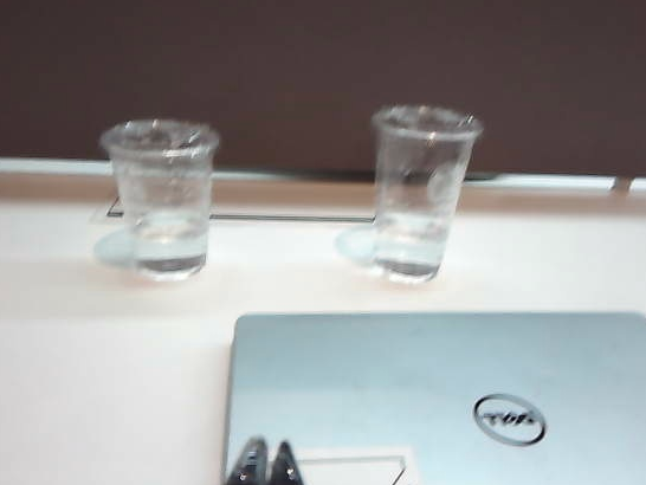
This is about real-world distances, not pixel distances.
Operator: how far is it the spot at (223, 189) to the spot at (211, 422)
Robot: ~413 mm
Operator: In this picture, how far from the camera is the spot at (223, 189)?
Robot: Maybe 695 mm.
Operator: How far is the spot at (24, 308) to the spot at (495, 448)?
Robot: Roughly 361 mm in a straight line.
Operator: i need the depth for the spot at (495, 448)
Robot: 295 mm from the camera.
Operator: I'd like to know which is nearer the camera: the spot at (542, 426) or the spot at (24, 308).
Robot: the spot at (542, 426)
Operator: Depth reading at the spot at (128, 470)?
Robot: About 293 mm.
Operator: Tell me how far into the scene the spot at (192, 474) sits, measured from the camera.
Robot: The spot at (192, 474) sits about 293 mm away.
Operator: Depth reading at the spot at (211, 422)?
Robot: 327 mm.
